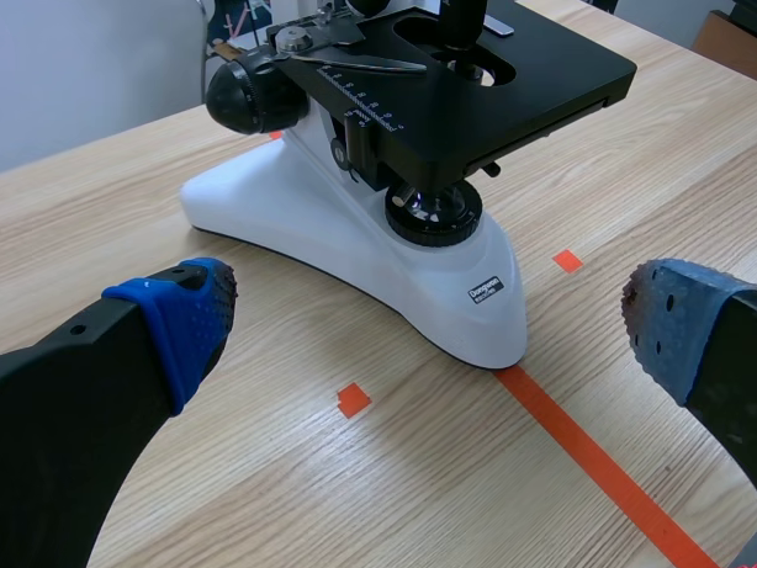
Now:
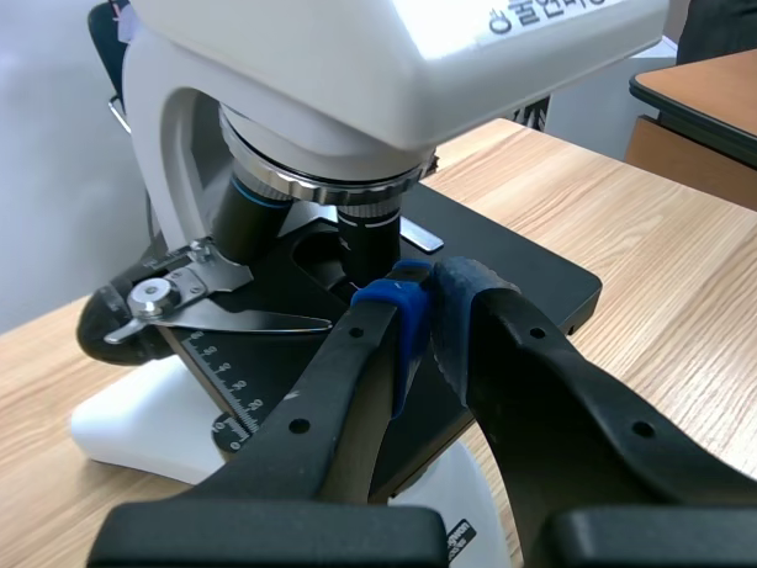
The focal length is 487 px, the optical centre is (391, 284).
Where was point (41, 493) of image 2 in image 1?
[156, 248]
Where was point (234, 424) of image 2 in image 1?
[360, 113]
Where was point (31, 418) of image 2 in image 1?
[142, 198]
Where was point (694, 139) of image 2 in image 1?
out of view
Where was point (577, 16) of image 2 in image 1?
out of view
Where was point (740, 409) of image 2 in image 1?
[738, 254]
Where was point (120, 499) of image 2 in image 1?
[218, 259]
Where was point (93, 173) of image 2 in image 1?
[151, 30]
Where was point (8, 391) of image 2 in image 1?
[120, 178]
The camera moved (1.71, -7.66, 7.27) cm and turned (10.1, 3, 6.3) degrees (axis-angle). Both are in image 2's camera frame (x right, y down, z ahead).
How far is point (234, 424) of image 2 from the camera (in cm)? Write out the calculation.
Match in image 1: (360, 113)
Lens distortion: small
Corrected for the turn = (360, 113) rotated by (-10.1, -3, -6.3) degrees = (323, 209)
Parallax in y = 209 − 424 = -215 px
Pixels from centre = 209 − 284 = -75 px
Depth = (focal length × move down − pixels from centre × move ahead) / parallax = (487 × (-7.66) − (-75) × 7.27) / (-215) = (-3730.42 − (-545.25)) / (-215) = -3185.17 / (-215) = 14.8 cm
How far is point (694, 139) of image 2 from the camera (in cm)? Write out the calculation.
Match in image 1: out of view, so can't triangulate
Depth by eye ≈ 80.2 cm
